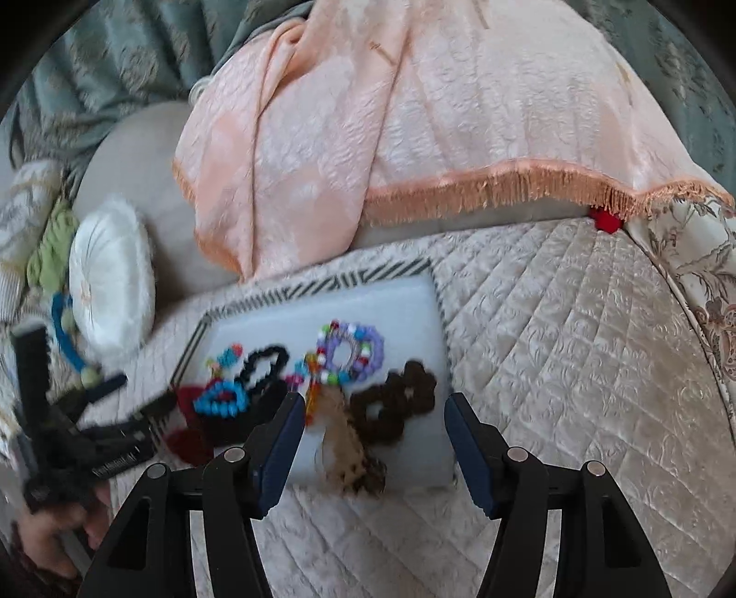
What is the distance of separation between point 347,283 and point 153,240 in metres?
0.490

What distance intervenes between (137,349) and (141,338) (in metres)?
0.031

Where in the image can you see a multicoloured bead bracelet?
[352,352]

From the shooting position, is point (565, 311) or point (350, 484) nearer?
point (350, 484)

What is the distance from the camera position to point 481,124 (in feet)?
0.852

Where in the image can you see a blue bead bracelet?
[221, 403]

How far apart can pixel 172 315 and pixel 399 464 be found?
576 mm

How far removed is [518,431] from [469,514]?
72 millimetres

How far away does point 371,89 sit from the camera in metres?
0.255

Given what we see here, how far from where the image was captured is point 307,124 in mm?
308

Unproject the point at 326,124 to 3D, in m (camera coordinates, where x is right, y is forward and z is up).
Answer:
(-0.057, 0.297, 0.263)

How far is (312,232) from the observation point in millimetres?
391

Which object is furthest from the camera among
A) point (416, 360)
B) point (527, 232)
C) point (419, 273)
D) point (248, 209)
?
point (248, 209)

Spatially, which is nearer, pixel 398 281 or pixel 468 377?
pixel 468 377

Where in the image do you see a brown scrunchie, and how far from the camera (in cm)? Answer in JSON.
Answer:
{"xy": [396, 403], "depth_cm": 20.9}

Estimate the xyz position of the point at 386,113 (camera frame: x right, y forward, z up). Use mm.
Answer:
(20, 275, 261)

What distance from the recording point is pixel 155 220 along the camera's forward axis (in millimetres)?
443

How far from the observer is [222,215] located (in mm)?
388

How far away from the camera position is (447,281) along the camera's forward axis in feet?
1.028

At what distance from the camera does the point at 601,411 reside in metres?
0.161
